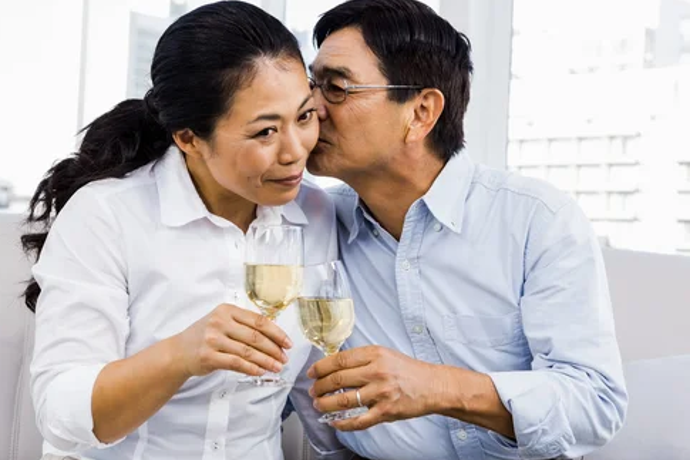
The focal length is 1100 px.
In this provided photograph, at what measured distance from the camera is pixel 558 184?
146 inches

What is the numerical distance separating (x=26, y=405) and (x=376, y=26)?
1.06m

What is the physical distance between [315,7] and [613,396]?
10.1 feet

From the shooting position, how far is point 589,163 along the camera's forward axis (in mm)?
3639

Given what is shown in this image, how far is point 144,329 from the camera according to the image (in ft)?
5.90

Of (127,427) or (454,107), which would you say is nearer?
(127,427)

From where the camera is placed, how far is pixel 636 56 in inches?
139

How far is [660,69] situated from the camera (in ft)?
11.3

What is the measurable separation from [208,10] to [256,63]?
123 mm

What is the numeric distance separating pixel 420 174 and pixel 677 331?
0.78m

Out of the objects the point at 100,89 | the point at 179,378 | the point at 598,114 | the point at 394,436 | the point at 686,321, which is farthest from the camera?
the point at 100,89

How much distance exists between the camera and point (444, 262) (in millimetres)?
1994

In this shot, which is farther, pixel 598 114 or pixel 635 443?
pixel 598 114

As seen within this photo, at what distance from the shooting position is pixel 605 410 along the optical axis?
184 centimetres

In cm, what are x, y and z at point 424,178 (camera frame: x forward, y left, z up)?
(204, -15, 10)

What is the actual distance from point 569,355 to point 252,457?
22.1 inches

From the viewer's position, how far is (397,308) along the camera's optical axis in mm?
2017

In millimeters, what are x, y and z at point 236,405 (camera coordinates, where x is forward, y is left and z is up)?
(1831, 180, -292)

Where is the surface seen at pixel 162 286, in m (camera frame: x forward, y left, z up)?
(1.81, 0.30, -0.09)

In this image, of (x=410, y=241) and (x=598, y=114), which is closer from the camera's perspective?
(x=410, y=241)

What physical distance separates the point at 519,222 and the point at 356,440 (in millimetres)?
500

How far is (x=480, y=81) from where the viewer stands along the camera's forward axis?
12.7ft

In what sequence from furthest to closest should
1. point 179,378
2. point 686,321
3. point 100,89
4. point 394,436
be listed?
point 100,89, point 686,321, point 394,436, point 179,378
